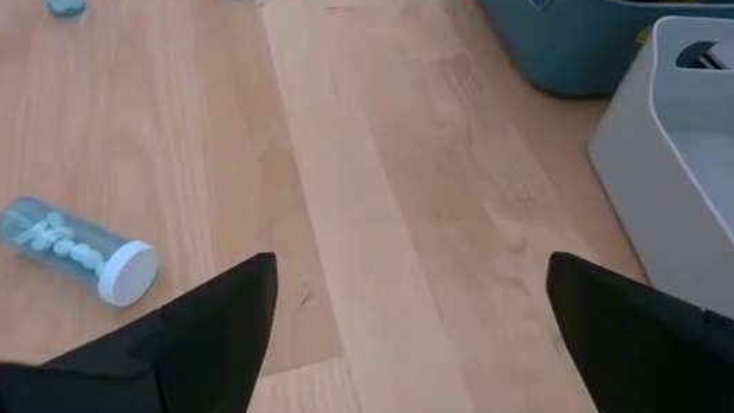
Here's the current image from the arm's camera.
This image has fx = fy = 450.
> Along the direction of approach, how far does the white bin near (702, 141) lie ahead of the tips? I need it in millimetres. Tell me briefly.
Approx. 195 mm.
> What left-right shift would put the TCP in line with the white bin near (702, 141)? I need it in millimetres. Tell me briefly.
That's 211 mm right.
